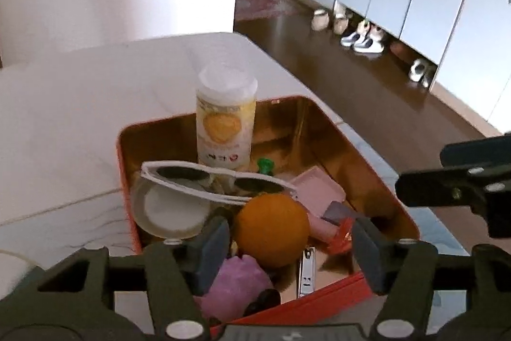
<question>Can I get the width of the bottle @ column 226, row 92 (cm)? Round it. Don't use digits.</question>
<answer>Four centimetres</answer>
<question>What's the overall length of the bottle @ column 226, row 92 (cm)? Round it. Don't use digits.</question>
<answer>Eight centimetres</answer>
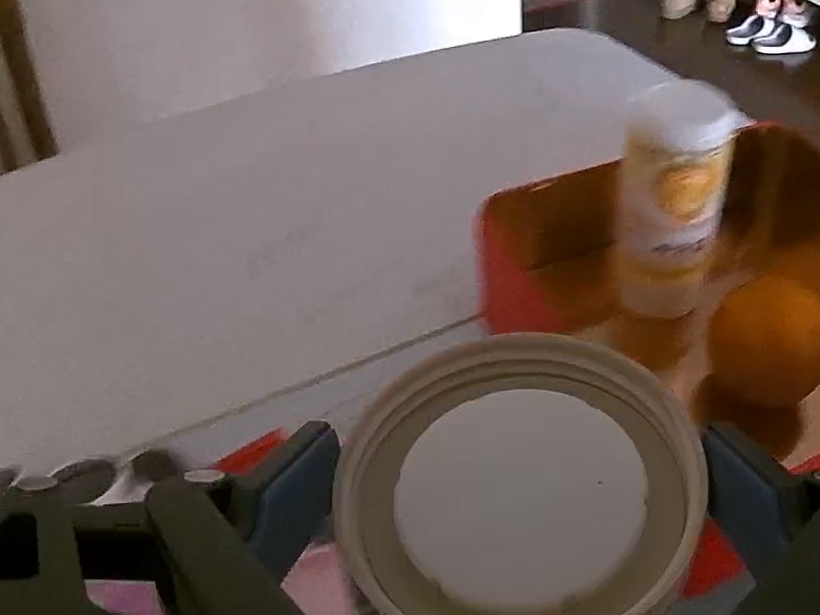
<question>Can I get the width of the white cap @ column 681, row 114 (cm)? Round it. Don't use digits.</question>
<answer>Five centimetres</answer>
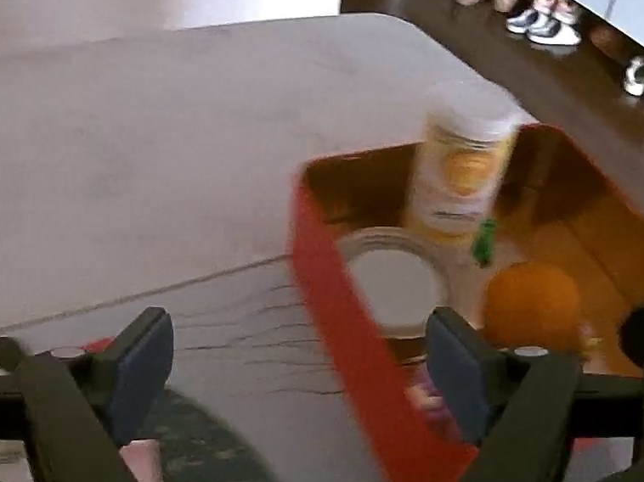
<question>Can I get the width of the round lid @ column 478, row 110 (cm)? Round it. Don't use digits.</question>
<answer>Four centimetres</answer>
